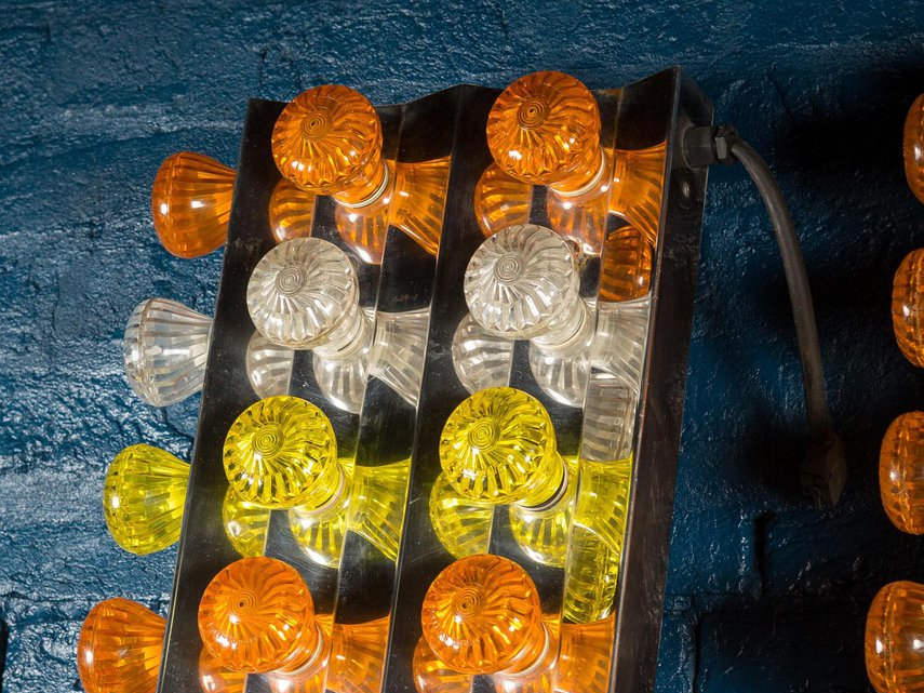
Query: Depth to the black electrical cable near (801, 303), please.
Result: about 112.8 centimetres
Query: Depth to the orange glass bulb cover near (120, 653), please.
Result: about 110.4 centimetres
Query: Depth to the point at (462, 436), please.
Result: about 99.8 centimetres
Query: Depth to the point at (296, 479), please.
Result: about 103.1 centimetres
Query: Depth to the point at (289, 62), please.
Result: about 138.8 centimetres
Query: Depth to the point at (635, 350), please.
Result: about 104.0 centimetres
